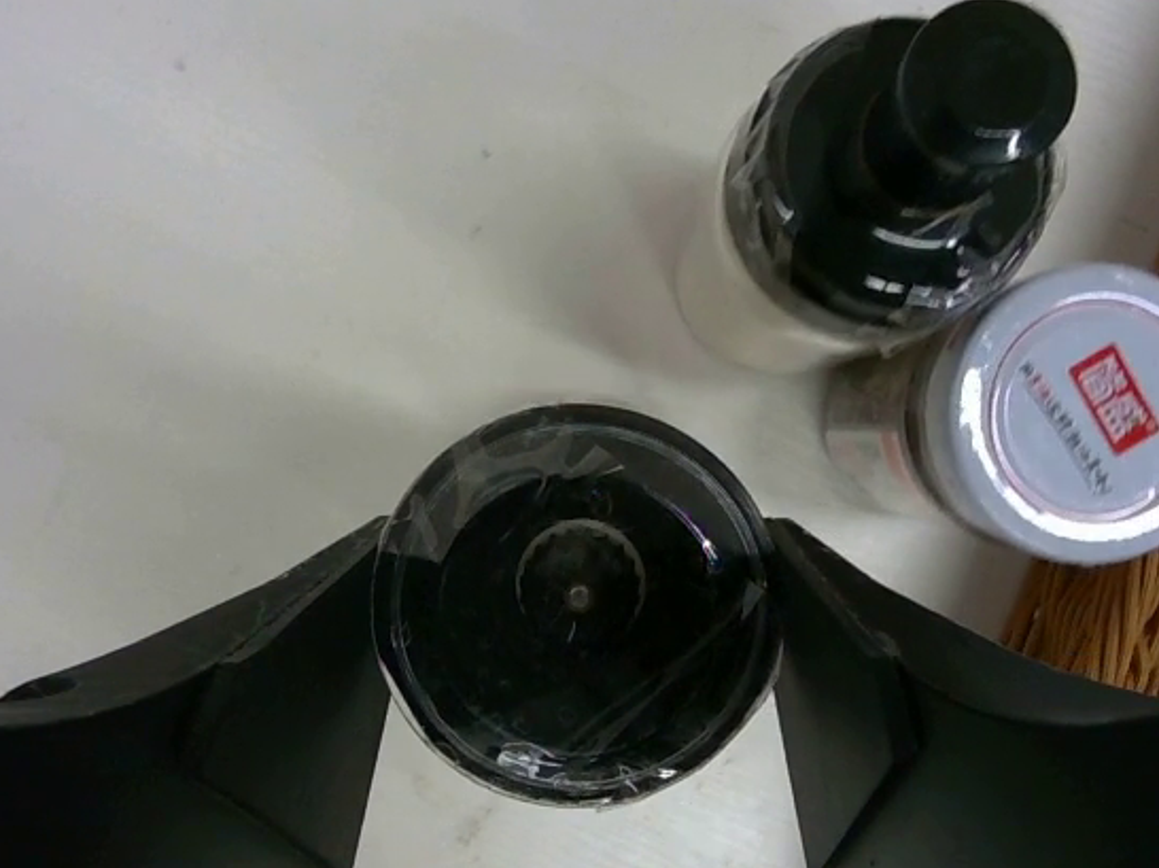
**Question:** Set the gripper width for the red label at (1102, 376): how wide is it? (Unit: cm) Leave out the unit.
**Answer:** 1.1

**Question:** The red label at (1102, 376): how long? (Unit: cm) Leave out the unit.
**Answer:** 2.0

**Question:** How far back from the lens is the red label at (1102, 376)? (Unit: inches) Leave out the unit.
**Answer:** 6.5

